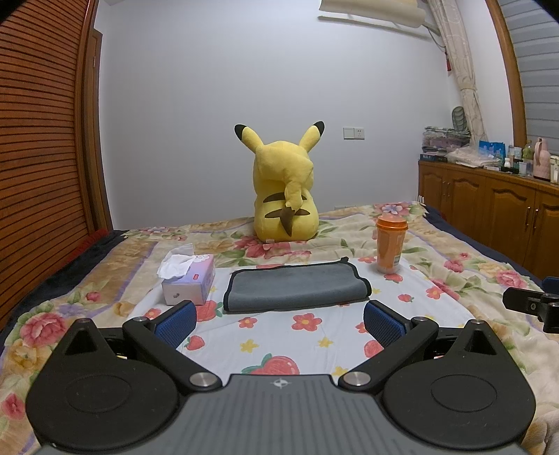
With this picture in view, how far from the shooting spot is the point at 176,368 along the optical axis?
0.208 ft

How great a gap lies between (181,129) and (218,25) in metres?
0.90

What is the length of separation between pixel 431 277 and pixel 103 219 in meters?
2.10

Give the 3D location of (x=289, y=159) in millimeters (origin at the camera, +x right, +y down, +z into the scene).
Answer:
(18, -274, 829)

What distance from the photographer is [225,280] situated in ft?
2.08

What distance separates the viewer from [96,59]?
1.26 meters

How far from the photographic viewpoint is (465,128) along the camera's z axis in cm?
160.5

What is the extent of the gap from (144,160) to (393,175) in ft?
6.43

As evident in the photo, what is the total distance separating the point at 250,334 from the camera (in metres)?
0.43

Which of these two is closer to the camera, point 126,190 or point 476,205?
point 476,205

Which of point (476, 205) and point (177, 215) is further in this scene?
point (177, 215)

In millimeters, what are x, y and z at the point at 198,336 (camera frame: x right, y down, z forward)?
(-152, 166, 423)

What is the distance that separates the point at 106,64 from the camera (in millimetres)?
1366

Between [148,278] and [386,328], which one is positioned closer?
[386,328]

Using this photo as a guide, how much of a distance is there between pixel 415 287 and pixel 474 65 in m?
2.04

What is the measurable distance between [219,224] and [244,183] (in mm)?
766

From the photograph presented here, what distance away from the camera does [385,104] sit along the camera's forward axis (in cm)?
172.9

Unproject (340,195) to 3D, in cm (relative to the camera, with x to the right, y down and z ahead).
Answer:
(43.6, -36.2, 195.6)

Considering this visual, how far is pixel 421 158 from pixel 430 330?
2206mm

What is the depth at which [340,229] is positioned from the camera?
1.01 m

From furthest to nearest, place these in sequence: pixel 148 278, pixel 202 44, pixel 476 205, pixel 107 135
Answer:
pixel 107 135 → pixel 202 44 → pixel 476 205 → pixel 148 278

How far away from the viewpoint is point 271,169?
2.744 feet

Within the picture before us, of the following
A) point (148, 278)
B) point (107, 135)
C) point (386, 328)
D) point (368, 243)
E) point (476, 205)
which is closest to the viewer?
point (386, 328)
